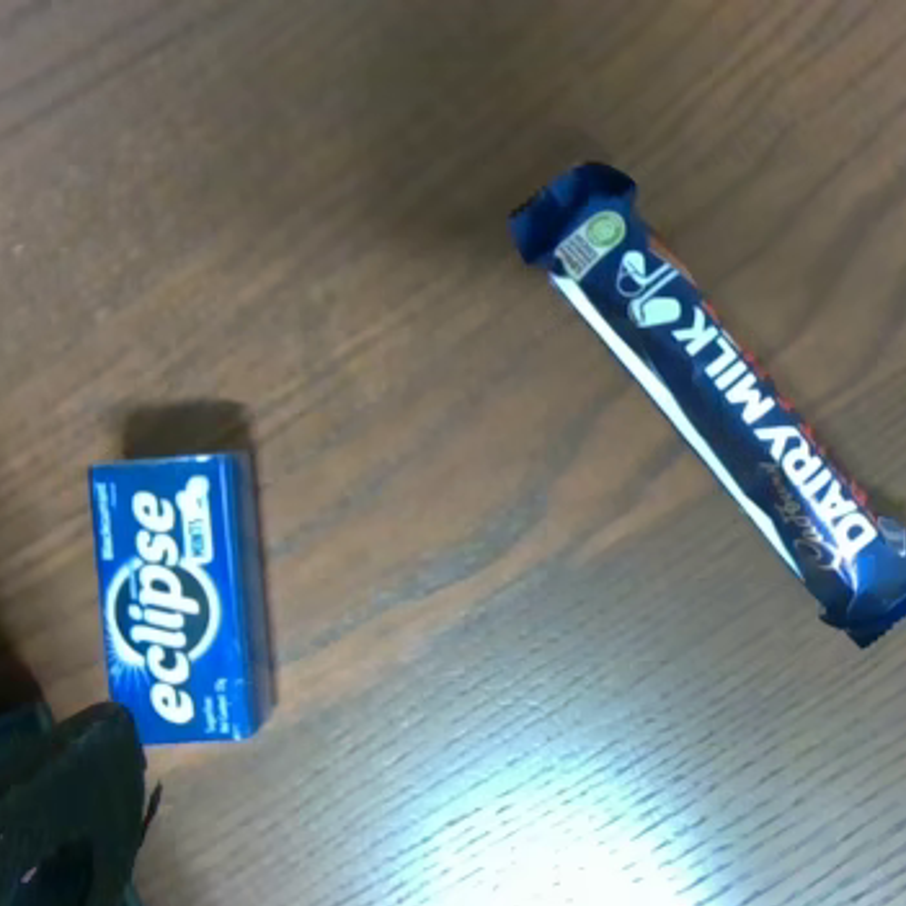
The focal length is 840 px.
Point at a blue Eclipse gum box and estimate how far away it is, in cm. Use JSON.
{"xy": [184, 600], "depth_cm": 22.2}
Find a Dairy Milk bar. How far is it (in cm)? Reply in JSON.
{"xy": [736, 403], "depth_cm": 20.9}
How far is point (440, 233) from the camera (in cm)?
24.1
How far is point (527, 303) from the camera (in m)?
0.240
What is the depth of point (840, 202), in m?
0.237
